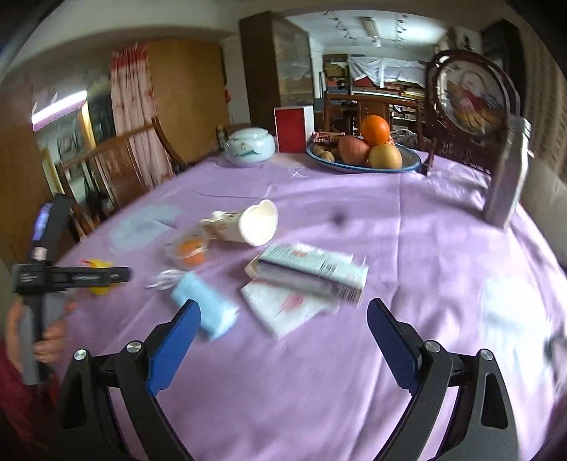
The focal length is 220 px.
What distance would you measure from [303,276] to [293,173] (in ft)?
1.07

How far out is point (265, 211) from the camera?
10.51 inches

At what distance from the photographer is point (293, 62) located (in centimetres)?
207.7

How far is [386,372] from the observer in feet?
0.44

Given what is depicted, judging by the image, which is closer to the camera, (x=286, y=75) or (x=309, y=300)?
(x=309, y=300)

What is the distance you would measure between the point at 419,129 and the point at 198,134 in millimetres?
2065

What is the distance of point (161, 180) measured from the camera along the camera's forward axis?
1.69 meters

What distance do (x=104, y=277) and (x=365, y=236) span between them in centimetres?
31.5

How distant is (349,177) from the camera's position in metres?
0.40

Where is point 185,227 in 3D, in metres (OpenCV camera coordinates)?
(-0.161, -0.023, 0.328)

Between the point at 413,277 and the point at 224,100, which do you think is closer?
the point at 413,277

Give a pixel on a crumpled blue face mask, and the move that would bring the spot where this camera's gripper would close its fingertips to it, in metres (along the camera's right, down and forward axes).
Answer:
(206, 305), offset (-0.069, 0.019, 0.045)

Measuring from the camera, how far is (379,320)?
9.4 centimetres

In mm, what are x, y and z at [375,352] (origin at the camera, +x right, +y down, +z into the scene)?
(74, 91, 151)

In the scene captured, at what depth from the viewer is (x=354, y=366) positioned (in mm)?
145

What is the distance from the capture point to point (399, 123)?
3.56 meters

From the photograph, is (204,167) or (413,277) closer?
(413,277)

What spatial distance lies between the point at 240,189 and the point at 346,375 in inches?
14.65
